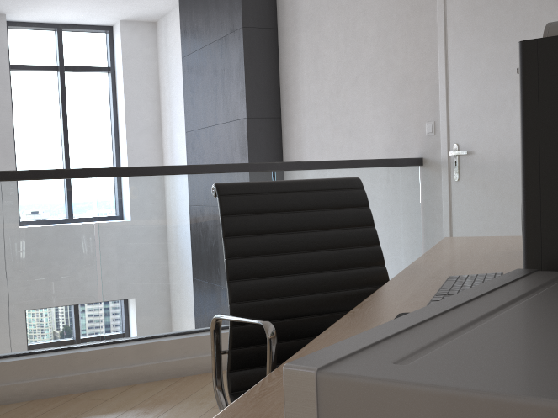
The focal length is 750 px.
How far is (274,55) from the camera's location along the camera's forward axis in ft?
20.5

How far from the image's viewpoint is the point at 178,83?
336 inches

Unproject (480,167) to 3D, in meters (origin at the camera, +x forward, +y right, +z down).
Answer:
(4.16, 1.11, -0.23)

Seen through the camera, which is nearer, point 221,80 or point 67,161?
point 221,80

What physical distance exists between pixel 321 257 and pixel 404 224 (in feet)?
8.64

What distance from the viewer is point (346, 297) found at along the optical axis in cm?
203

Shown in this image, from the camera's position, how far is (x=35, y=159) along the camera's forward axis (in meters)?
8.95

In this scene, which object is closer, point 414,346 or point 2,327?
point 414,346

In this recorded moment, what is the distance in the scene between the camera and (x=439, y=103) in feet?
14.6

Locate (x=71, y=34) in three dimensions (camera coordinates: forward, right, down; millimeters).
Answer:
(9124, -2545, -2141)

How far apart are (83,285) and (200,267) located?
0.63 metres

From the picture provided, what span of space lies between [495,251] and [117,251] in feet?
6.90

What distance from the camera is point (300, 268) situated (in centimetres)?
199

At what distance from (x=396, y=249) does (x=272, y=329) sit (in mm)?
3045

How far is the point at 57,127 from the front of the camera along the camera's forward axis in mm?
9061

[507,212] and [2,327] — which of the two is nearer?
[2,327]

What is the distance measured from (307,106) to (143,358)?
2.77 m

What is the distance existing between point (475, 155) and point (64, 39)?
21.0 feet

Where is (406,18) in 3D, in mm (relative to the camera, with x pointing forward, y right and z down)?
(4689, 786, -1177)

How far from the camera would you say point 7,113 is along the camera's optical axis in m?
8.36

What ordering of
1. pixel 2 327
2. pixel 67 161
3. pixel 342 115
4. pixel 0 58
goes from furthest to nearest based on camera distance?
pixel 67 161
pixel 0 58
pixel 342 115
pixel 2 327

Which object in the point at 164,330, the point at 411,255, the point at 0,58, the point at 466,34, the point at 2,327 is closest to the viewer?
the point at 2,327

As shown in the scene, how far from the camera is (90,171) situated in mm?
3696
